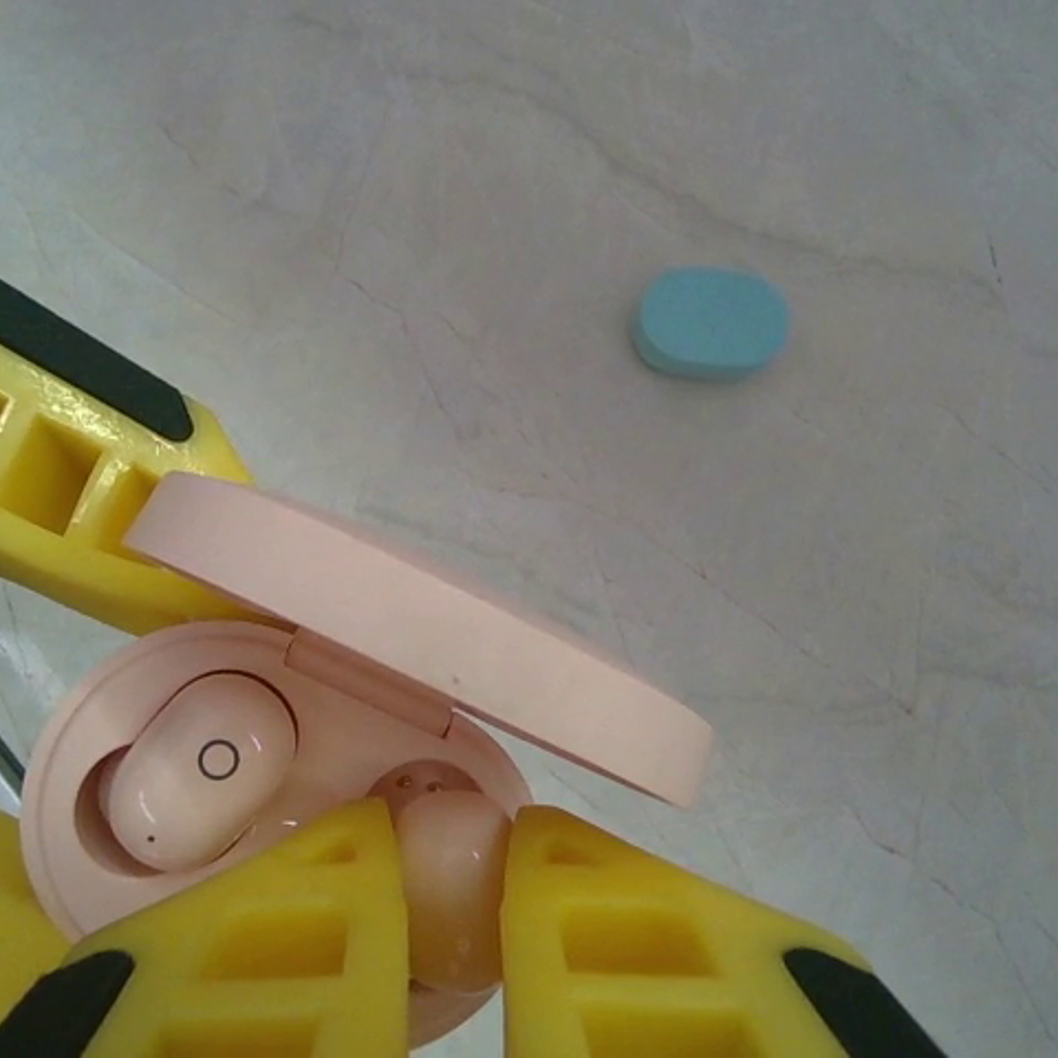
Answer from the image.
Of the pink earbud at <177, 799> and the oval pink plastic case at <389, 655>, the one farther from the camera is the pink earbud.
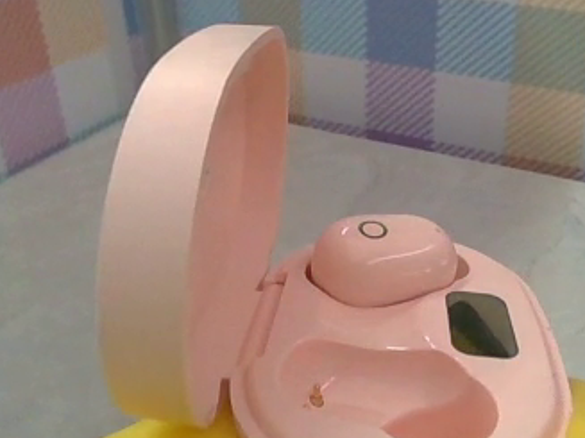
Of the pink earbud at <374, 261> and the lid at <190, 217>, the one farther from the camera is the pink earbud.
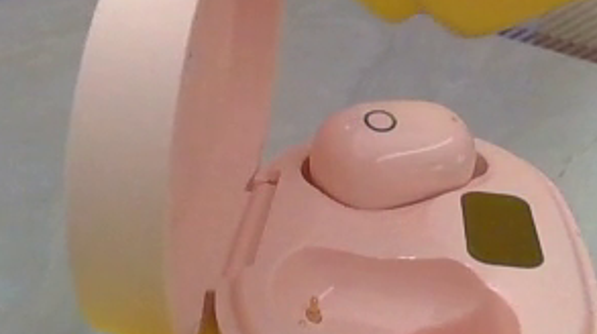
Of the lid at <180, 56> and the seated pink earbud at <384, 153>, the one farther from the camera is the seated pink earbud.
